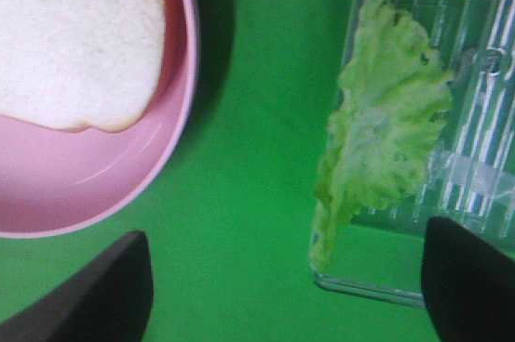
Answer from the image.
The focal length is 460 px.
Please estimate how far the lettuce at x=380, y=135 lies ahead of the gripper tips along its pointing axis.
A) 2 inches
B) 1 inch
C) 4 inches
D) 8 inches
C
Should the jaws be shifted right to match up with the lettuce at x=380, y=135?
A) No
B) Yes
B
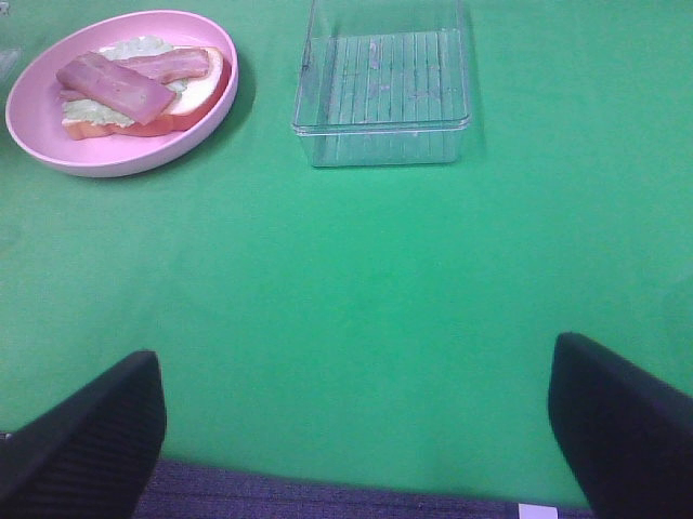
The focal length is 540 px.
Please estimate how far the sandwich at x=131, y=93 lies ahead of the gripper tips along its pointing axis.
A) 7 inches
B) 34 inches
C) 73 inches
D) 15 inches
D
Should the jaws be shifted right to match up with the sandwich at x=131, y=93?
A) Yes
B) No
B
